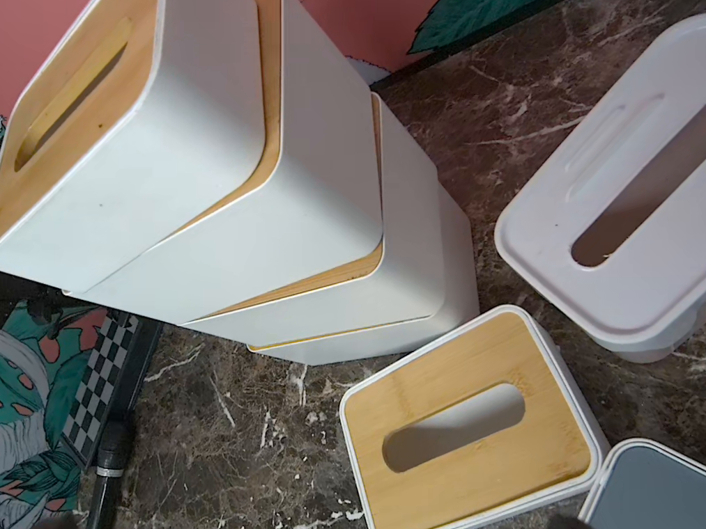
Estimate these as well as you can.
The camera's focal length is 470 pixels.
what depth is point (457, 386) at
(in mm) Return JSON. Answer: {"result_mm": 370}
what depth is point (651, 56) at
(in mm) Return JSON. Answer: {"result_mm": 336}
Looking at this photo, what's the depth of point (82, 243), in mm? Return JSON. Answer: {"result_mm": 236}
Range to point (519, 43), in mm? Return JSON. Answer: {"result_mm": 500}
Can you see whether point (259, 257) or point (495, 120) is farther from the camera? Return JSON. Answer: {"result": "point (495, 120)"}
Judging from the image, how far is point (457, 386) from point (259, 257), in mm? Return JSON. Answer: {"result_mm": 191}
What distance is point (135, 278) from the camera at, in mm? Return JSON. Answer: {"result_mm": 279}
